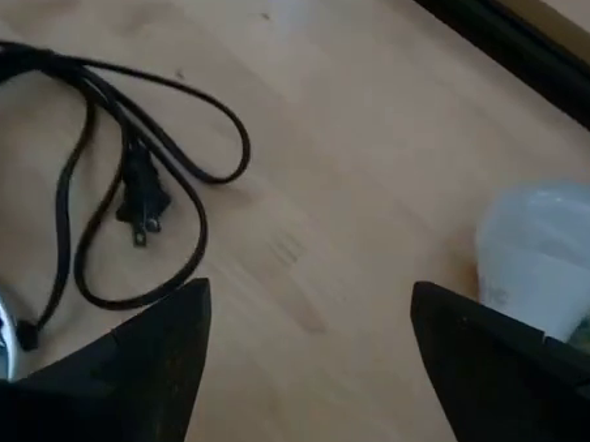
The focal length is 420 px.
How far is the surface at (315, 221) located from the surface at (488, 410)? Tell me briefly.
Somewhere around 5.2in.
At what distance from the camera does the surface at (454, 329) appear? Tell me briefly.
Somewhere near 3.4in.
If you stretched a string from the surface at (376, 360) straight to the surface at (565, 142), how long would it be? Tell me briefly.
Around 6.4in.
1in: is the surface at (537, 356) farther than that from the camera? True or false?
true
